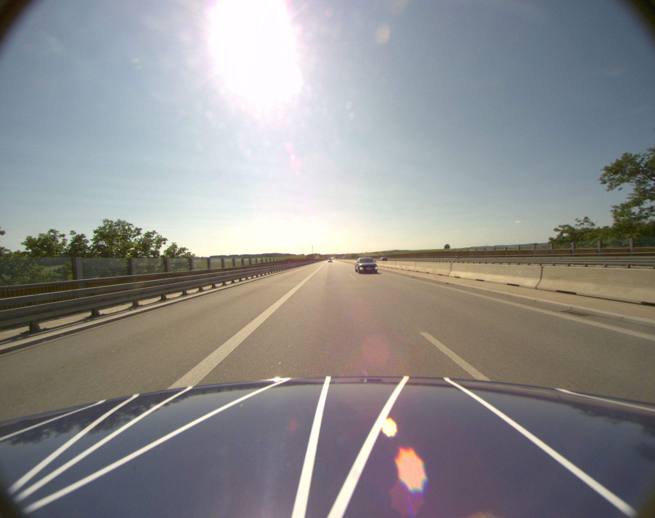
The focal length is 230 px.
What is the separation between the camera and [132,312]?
7.61 meters

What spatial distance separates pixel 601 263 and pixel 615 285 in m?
17.6

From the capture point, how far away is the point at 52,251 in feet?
36.7

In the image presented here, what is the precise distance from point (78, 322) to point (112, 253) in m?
11.6

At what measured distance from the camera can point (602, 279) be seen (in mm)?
6278

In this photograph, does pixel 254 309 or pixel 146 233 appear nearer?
pixel 254 309

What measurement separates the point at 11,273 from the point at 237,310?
12309 mm

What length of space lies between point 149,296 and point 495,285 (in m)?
13.8

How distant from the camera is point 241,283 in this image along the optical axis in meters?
15.9

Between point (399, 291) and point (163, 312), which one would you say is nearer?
point (163, 312)

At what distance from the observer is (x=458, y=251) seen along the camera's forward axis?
39.7m

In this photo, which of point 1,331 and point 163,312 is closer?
point 1,331

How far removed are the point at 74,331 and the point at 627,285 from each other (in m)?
13.8

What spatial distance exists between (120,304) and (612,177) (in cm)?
3470

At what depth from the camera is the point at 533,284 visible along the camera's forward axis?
8369 mm

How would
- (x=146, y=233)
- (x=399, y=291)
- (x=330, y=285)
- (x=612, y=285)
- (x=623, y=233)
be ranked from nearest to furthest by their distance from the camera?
(x=612, y=285), (x=399, y=291), (x=330, y=285), (x=146, y=233), (x=623, y=233)

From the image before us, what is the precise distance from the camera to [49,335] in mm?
5425

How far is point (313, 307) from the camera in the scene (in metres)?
7.89

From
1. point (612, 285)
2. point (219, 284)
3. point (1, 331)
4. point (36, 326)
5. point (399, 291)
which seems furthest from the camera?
point (219, 284)

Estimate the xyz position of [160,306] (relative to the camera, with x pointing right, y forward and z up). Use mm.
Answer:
(-6204, 8500, -1666)

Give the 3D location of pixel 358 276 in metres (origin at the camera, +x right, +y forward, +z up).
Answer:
(2.53, 19.56, -1.30)

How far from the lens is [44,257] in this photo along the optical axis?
11.9m

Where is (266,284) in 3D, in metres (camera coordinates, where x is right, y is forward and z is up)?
(-4.29, 15.85, -1.57)
